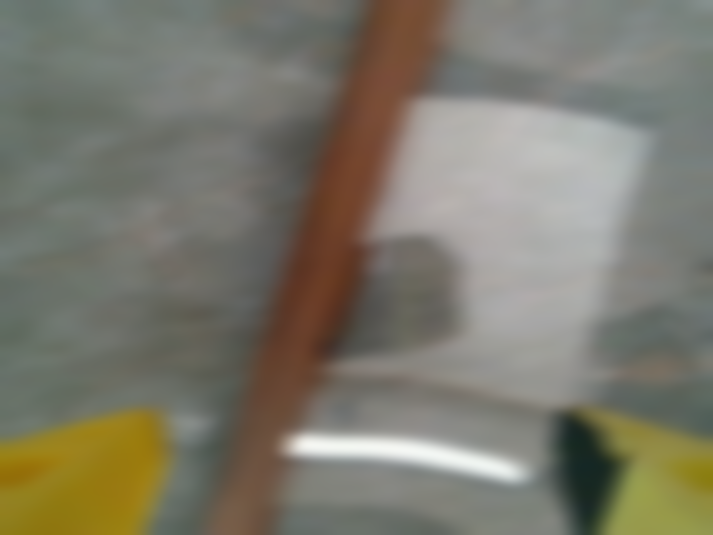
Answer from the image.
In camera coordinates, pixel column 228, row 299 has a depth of 11.9 centimeters.
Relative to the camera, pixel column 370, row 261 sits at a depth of 12.1 centimeters.
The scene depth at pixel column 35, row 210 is 10.8 centimeters.
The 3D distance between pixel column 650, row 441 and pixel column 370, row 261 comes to 7.3 centimeters.
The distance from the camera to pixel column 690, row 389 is 14.3 centimeters.
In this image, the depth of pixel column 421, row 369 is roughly 13.1 centimeters.
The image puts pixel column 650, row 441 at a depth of 7.2 centimeters.
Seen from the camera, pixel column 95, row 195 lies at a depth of 10.9 centimeters.
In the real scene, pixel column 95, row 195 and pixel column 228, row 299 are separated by 4.2 centimeters, point to point.
